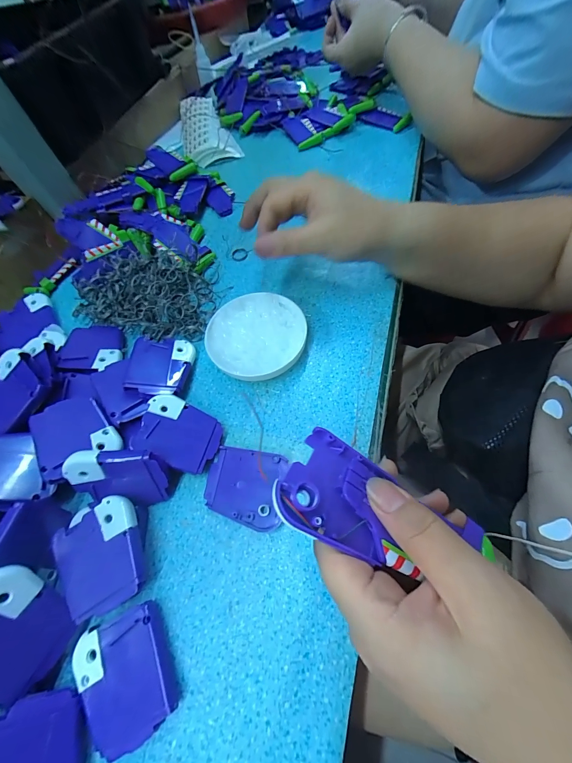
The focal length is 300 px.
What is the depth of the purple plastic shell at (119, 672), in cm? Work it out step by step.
Edges: (105, 625), (140, 747)
Real size ≈ 7.4 cm
Apparent size = √((140 − 105)² + (747 − 625)²) = 127 px
Depth = focal length × real size / apparent size = 300 × 7.4 / 127 = 17.5 cm
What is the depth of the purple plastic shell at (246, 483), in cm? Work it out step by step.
Edges: (205, 504), (278, 516)
Real size ≈ 5.5 cm
Apparent size = √((278 − 205)² + (516 − 504)²) = 74 px
Depth = focal length × real size / apparent size = 300 × 5.5 / 74 = 22.3 cm
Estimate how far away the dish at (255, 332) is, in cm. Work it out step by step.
Edges: (204, 337), (307, 337)
Real size ≈ 9.6 cm
Apparent size = 307 − 204 = 103 px
Depth = focal length × real size / apparent size = 300 × 9.6 / 103 = 28.0 cm
